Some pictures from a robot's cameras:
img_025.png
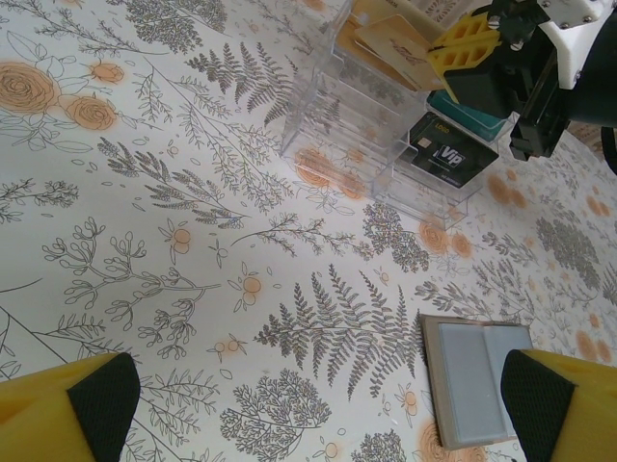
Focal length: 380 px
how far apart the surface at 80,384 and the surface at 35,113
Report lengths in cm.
23.0 cm
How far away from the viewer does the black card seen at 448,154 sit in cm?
35.7 cm
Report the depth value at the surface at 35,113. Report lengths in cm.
23.3 cm
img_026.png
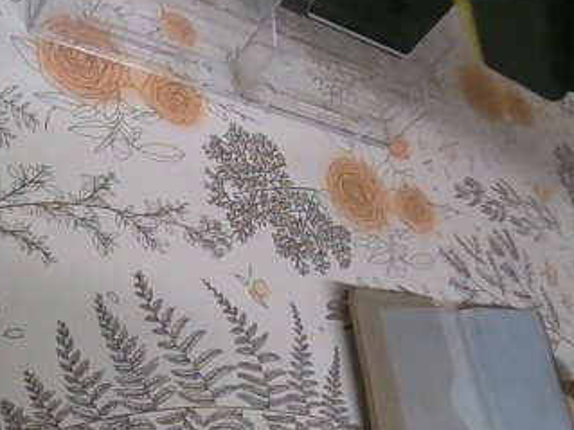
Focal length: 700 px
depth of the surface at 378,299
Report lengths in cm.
31.8 cm
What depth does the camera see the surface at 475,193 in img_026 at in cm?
42.7 cm
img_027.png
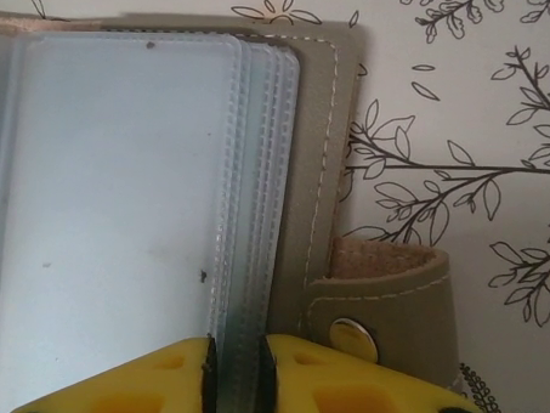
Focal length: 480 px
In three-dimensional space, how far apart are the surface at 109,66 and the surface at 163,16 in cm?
1.9 cm
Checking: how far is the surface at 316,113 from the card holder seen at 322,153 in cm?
0.8 cm
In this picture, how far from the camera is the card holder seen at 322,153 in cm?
9.3 cm
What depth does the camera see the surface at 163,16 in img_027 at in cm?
10.5 cm
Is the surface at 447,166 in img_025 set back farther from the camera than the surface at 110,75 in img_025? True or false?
true
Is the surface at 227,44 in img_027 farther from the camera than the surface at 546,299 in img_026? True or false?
false
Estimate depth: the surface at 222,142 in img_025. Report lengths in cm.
29.8 cm
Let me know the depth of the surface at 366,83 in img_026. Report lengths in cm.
39.9 cm
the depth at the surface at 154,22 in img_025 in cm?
30.9 cm
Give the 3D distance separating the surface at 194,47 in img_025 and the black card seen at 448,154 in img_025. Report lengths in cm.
24.9 cm
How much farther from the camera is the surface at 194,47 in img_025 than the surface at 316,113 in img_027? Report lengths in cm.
22.8 cm
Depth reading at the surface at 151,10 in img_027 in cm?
10.5 cm
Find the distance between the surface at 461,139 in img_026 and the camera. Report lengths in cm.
44.3 cm
